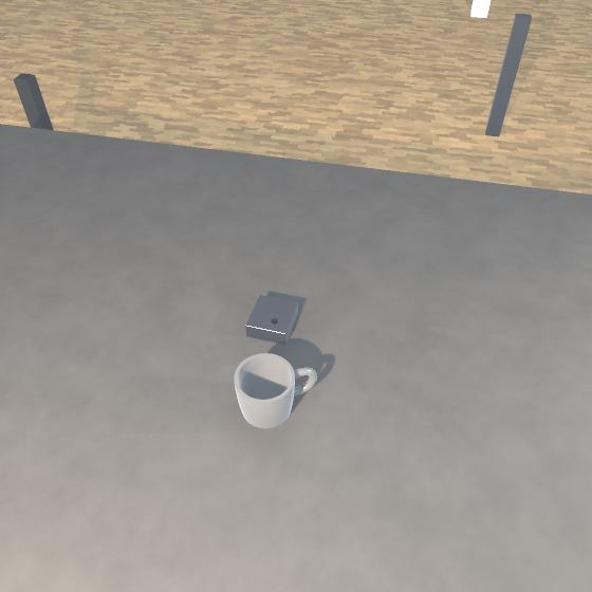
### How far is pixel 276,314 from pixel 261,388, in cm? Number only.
12

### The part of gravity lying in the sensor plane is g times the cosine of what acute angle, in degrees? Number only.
45

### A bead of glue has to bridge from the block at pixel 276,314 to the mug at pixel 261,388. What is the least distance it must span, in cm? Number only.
7

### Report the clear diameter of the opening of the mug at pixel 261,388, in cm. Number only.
7

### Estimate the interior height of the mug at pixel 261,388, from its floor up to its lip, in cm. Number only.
6

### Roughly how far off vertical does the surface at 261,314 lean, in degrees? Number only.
90

